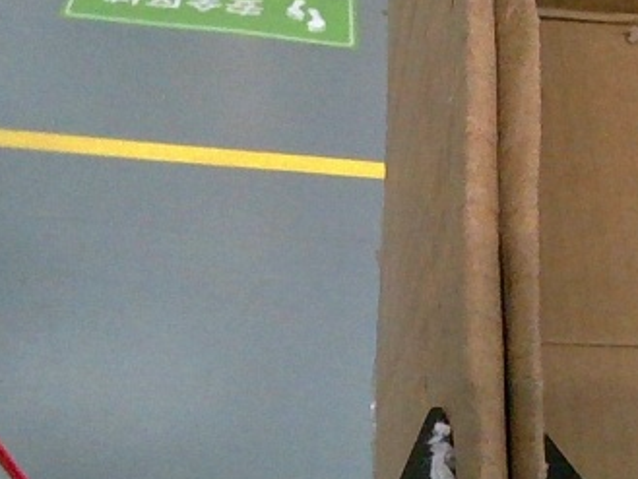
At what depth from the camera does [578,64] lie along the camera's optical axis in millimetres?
319

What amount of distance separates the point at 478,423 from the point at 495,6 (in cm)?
4.9

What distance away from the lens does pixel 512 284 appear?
7.8 cm

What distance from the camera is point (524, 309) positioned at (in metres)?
0.08

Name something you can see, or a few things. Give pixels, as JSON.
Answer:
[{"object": "green floor sign", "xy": [210, 6]}]

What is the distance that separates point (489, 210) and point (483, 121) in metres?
0.01

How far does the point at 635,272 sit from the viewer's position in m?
0.28

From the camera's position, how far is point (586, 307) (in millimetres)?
277

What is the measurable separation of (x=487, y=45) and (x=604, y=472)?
0.677 feet

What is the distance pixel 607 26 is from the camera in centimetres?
32.7

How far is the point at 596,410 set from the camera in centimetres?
26.1

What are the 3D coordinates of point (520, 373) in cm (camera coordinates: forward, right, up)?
(7.6, 2.0, -1.3)

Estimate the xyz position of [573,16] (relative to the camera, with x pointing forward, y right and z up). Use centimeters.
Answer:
(32.6, 10.8, 9.5)

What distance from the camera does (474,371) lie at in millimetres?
77
